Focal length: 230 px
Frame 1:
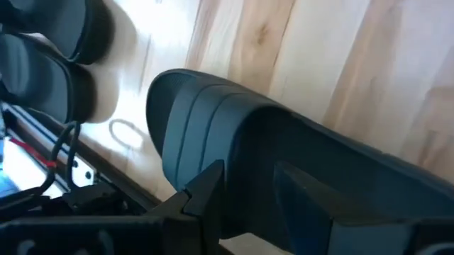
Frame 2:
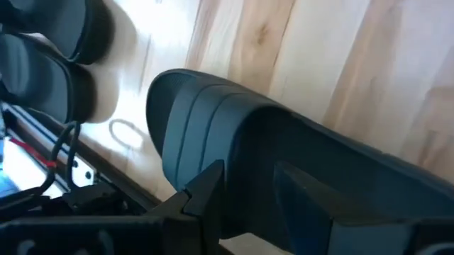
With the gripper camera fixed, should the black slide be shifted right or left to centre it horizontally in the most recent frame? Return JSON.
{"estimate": "right"}
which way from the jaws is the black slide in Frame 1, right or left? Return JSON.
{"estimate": "left"}
